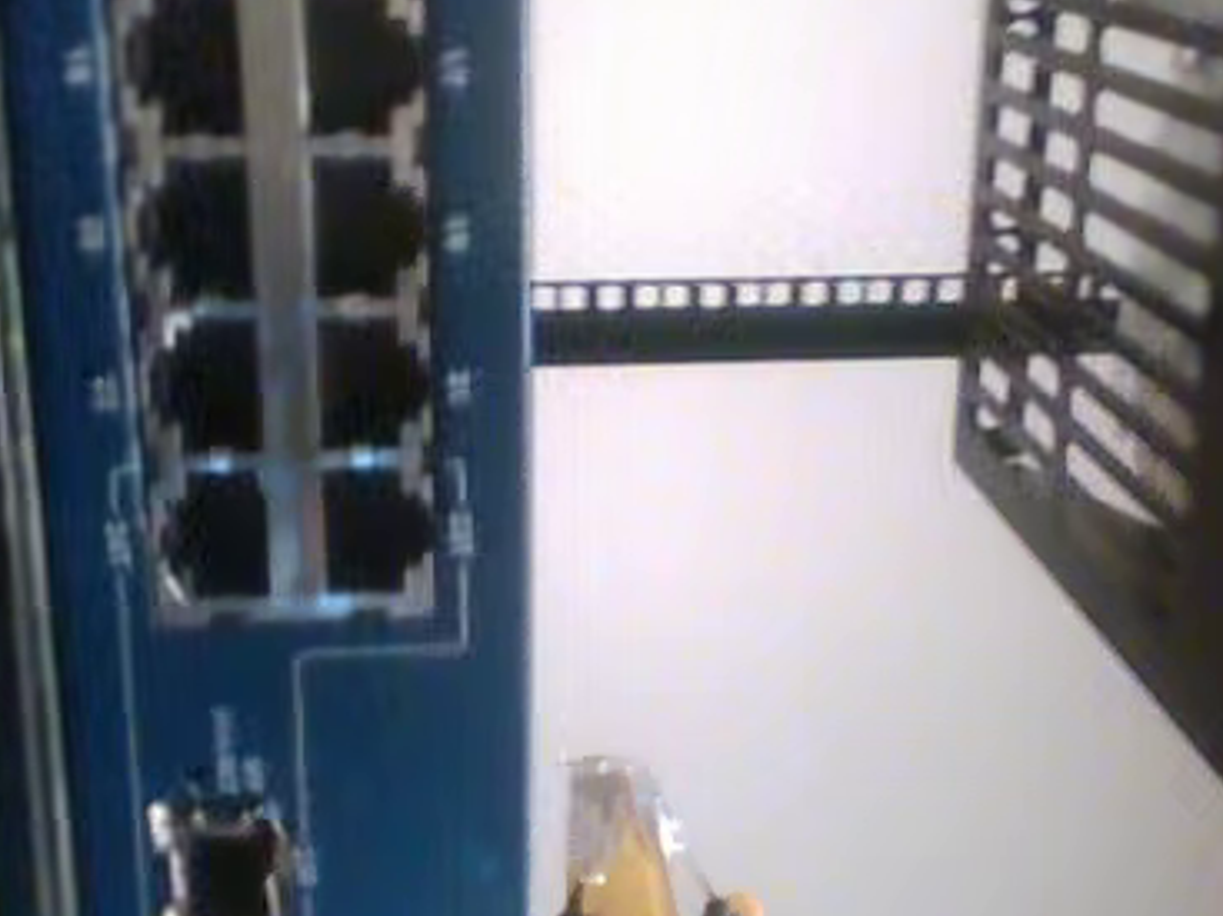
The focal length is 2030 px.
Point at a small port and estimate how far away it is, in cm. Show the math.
Position in the image: (364, 218)
Edge pixels: (369, 161), (369, 294)
Size in the image = 294 - 161 = 133 px
True size: about 1.2 cm
Distance = focal length * true size / size in the image = 2030 * 1.2 / 133 = 18.3 cm
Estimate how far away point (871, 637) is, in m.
2.99
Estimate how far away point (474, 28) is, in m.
0.17
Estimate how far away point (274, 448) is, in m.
0.19
